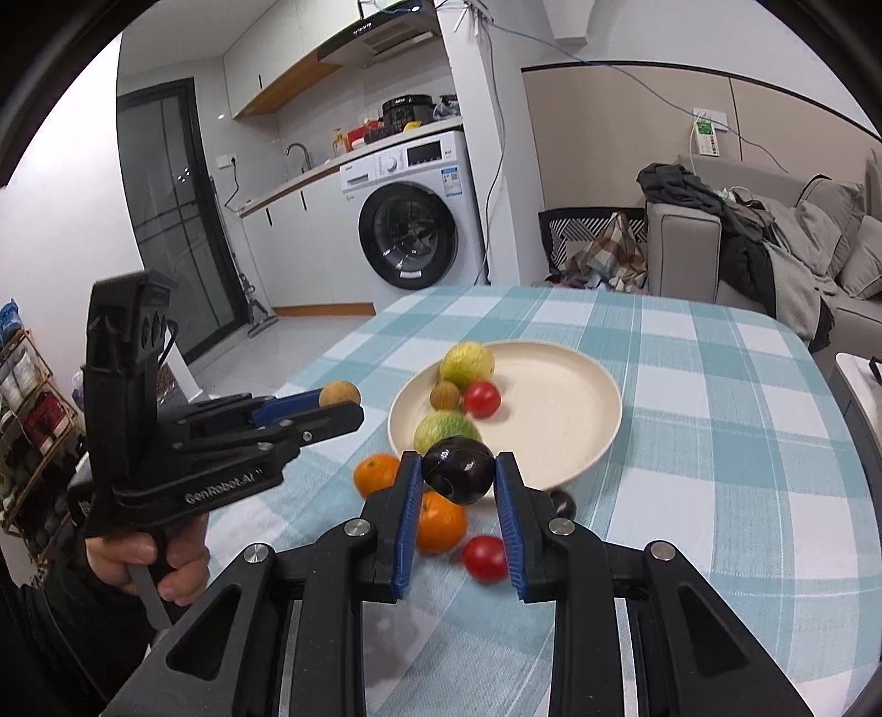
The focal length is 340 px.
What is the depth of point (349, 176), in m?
1.238
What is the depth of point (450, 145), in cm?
101.1
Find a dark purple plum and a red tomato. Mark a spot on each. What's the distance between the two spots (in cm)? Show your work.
Dark purple plum: pixel (458, 469), depth ≈ 11.6 cm
Red tomato: pixel (484, 557), depth ≈ 17.0 cm
Gap across the image ≈ 6.9 cm
Depth gap = 17.0 − 11.6 = 5.4 cm
Straight-line distance = √(gap across the image² + depth gap²) = √(6.9² + 5.4²) = 8.8 cm
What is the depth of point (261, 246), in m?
1.919
